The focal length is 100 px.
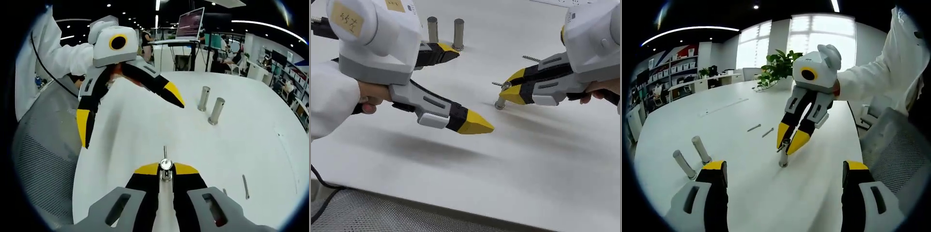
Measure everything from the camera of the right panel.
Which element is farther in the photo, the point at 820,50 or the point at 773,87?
the point at 773,87

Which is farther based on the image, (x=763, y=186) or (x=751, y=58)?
(x=751, y=58)

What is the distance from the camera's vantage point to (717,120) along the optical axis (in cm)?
31.5

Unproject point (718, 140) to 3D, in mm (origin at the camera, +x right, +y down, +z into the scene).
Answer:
(-173, 61, 231)

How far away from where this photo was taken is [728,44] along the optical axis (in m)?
3.453

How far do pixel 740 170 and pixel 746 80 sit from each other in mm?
1615

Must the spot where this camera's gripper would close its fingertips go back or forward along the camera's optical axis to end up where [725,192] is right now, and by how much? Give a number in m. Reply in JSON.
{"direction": "back", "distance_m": 0.061}

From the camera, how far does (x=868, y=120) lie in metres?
1.203

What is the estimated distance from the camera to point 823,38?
5.844 ft

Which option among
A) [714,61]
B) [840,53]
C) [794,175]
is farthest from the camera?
[714,61]

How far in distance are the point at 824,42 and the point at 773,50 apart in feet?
4.792

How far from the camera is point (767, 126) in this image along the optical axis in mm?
319

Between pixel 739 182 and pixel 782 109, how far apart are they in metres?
0.363

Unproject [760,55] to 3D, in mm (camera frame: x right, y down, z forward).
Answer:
(-740, -2053, 2882)

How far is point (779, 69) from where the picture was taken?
76.6cm

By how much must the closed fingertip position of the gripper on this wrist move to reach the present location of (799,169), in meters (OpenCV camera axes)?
(0.030, 0.047, 0.071)

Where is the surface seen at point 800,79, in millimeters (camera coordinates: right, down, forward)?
(31, -66, 166)

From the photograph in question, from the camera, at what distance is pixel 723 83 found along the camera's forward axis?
116.15 inches

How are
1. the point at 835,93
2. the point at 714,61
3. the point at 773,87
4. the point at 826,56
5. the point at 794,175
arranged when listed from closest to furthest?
the point at 826,56
the point at 794,175
the point at 835,93
the point at 773,87
the point at 714,61

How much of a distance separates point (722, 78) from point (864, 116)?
4.041 metres

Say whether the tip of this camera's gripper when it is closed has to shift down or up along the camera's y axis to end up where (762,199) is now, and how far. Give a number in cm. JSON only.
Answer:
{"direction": "down", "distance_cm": 7.3}

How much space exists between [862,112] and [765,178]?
7.067 feet

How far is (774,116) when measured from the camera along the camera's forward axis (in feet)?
1.275

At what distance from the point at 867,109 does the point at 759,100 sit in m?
2.057

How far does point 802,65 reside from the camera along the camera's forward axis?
0.138 meters

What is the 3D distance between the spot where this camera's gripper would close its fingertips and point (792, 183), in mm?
75

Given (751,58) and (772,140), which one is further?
(751,58)
